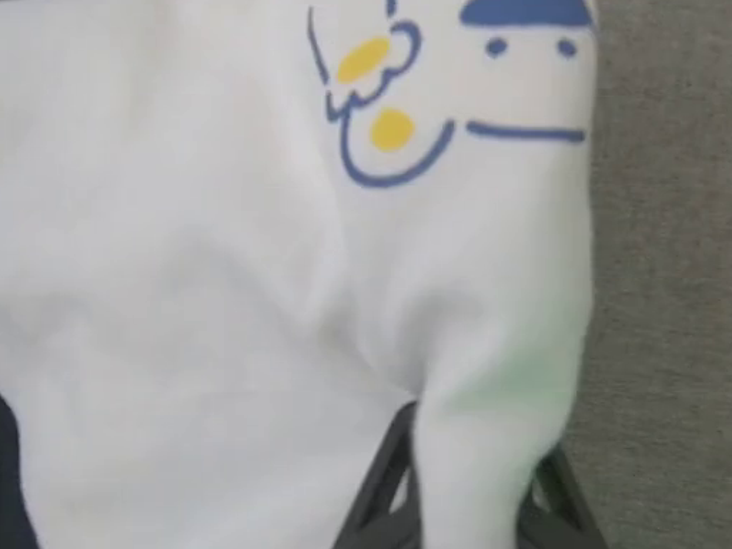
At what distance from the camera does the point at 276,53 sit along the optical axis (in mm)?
125

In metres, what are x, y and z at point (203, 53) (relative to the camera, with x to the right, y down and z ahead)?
(-0.028, -0.039, 0.134)

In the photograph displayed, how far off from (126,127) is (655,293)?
0.12 m

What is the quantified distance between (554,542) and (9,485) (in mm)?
117

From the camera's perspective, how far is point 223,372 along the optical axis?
0.396 feet

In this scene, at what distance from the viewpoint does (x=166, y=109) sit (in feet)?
0.43

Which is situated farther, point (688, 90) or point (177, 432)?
point (688, 90)

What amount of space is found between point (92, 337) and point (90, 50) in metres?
0.05

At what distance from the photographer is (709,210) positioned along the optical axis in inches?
6.37

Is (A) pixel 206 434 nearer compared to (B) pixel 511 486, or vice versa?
(B) pixel 511 486

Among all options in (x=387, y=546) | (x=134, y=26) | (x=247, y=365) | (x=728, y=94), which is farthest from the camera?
(x=728, y=94)

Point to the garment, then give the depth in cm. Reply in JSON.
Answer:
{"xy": [176, 291], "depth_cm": 12.3}

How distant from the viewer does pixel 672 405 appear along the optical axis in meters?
0.15

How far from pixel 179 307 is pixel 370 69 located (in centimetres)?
5.4

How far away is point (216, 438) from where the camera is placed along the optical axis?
0.392 ft

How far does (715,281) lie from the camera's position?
15.6 cm

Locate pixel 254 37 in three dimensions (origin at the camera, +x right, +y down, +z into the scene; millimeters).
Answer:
(-19, -41, 130)

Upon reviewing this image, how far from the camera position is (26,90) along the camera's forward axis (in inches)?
5.70
